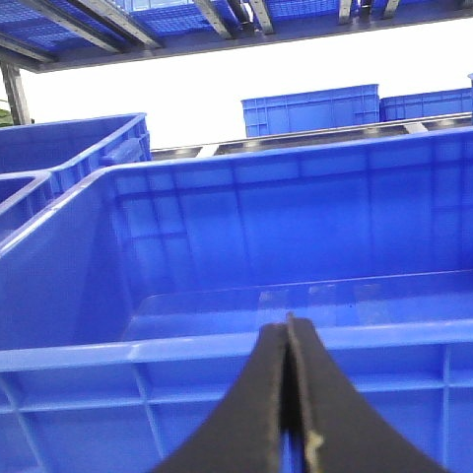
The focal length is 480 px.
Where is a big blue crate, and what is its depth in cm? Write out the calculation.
Pixel: (350, 105)
Opposite edges: (244, 119), (379, 102)
Size in pixels = √((379 − 244)² + (119 − 102)²) = 136 px
True size ≈ 42.7 cm
Depth = focal length × true size ÷ size in pixels = 480 × 42.7 ÷ 136 = 150.7 cm
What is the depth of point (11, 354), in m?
0.230
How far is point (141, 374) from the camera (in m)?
0.227
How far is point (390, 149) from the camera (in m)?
0.489
